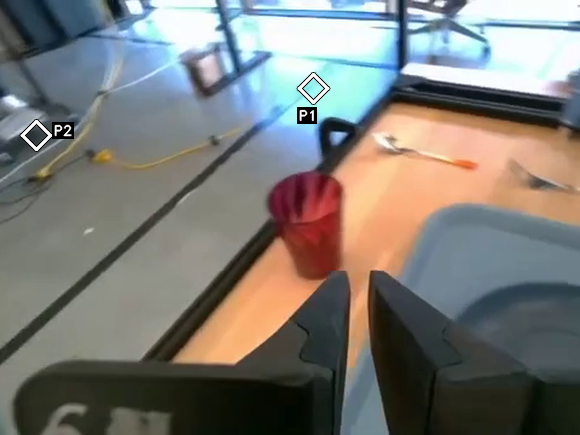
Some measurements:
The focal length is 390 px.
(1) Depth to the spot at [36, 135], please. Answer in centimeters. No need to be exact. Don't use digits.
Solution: two hundred eighty-nine centimetres
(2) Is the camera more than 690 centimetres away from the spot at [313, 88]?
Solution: no
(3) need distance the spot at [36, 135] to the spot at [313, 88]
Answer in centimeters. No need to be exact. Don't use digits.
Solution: one hundred ninety-nine centimetres
